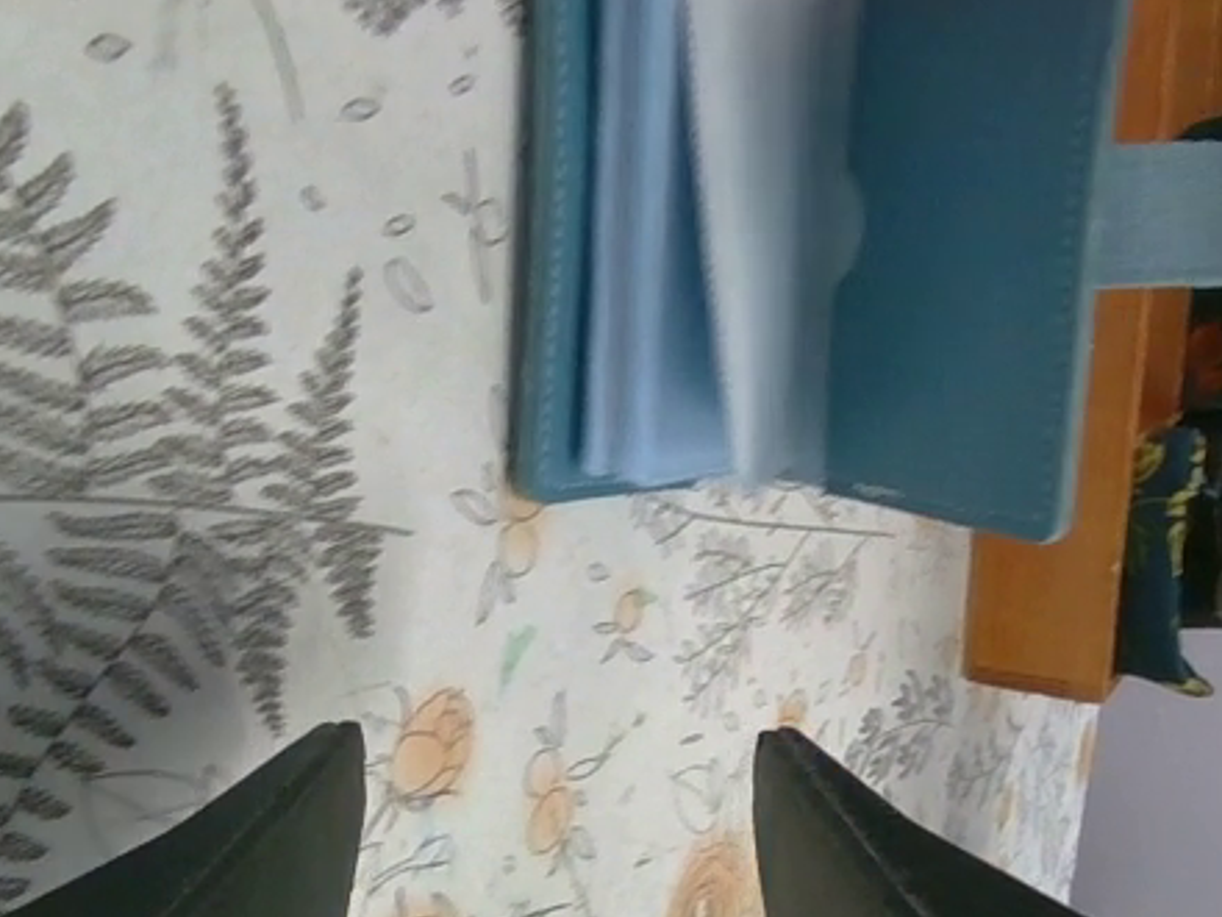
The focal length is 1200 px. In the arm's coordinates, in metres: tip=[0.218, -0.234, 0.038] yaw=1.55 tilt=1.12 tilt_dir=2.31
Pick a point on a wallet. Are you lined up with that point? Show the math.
Wallet: pixel (837, 198)
Going straight down, the gripper lands at: (355, 706)
Offset right in the image ≈ 0.102 m
Offset up in the image ≈ 0.077 m
Image right, in the arm's axes = (cos(yaw), sin(yaw)) = (cos(1.55), sin(1.55)) = (0.021, 1.000)
Image up, in the arm's axes = (-sin(yaw), cos(yaw)) = (-1.000, 0.021)
Move = offset right * image right + offset up * image up = 0.102 * (0.021, 1.000) + 0.077 * (-1.000, 0.021) = (-0.075, 0.104) m
New position = tip + move = (0.218, -0.234) + (-0.075, 0.104) = (0.143, -0.130) m
Distance to move = sqrt((-0.075)^2 + 0.104^2) = 0.128 m
Lined up (within 0.02 m)? 0.128 >= 0.02, so no
